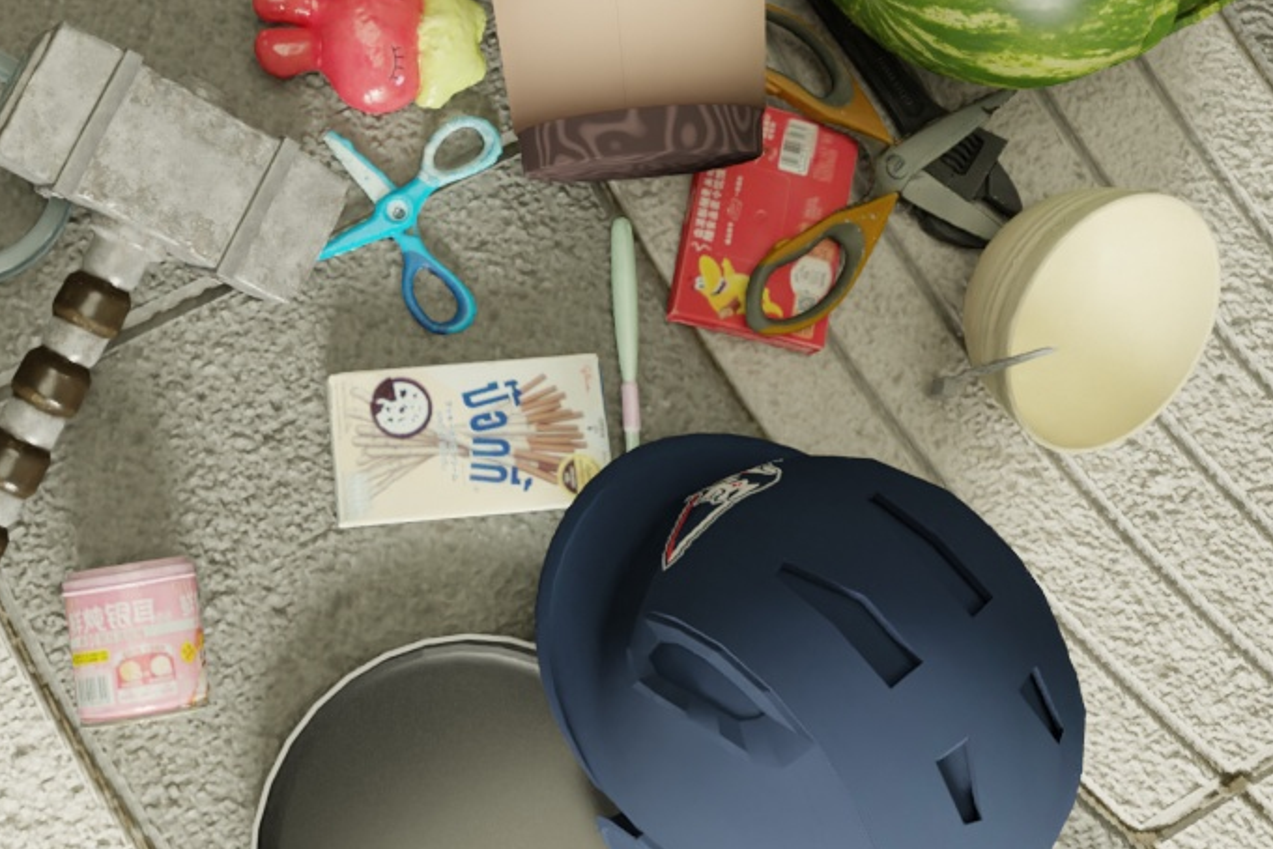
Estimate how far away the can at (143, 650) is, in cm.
86.4
